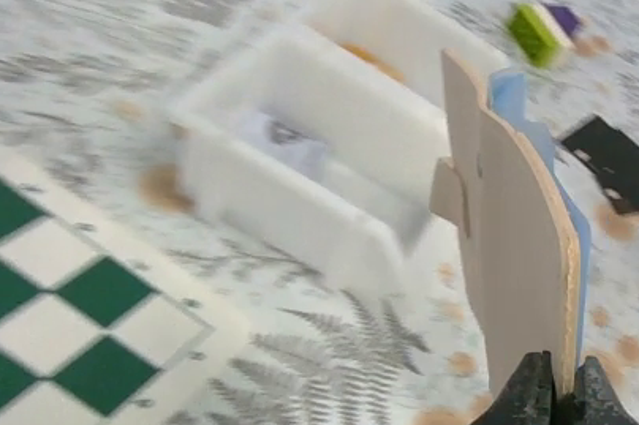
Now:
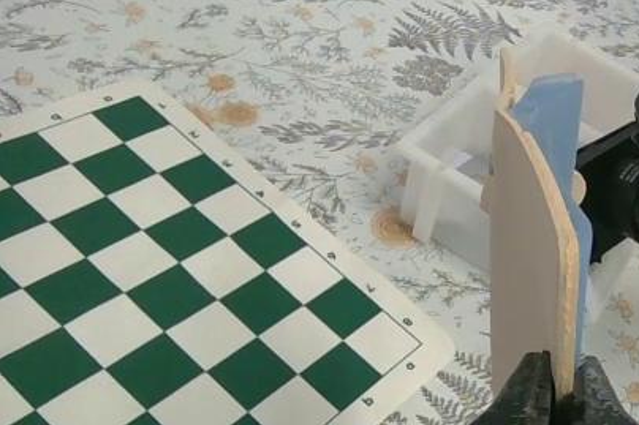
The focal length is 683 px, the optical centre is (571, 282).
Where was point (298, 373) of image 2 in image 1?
[42, 376]
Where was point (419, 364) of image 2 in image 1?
[208, 352]
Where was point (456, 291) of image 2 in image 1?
[249, 263]
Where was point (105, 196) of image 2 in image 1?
out of view
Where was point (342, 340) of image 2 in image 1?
[105, 331]
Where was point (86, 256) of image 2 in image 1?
out of view
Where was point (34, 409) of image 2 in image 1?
out of view
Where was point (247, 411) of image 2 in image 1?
out of view
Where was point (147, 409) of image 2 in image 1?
out of view
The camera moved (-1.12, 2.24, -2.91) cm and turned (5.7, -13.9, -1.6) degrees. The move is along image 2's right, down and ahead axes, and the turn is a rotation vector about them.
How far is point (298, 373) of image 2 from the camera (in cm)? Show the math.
Same point in image 1: (42, 376)
Lens distortion: too large to triangulate
Depth by eye ≈ 42.2 cm
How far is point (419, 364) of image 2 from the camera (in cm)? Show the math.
Same point in image 1: (208, 352)
Lens distortion: small
Without the rotation = (208, 352) rotated by (-5.7, 13.9, 1.6) degrees = (394, 405)
Disparity in y = 405 - 364 = 41 px
Pixels from centre = 405 - 282 = 123 px
Depth = (focal length · move down - pixels from centre · move ahead) / disparity = (683 · 2.24 - 123 · (-2.91)) / 41 = (1529.92 - (-357.93)) / 41 = 1887.85 / 41 = 46.0 cm
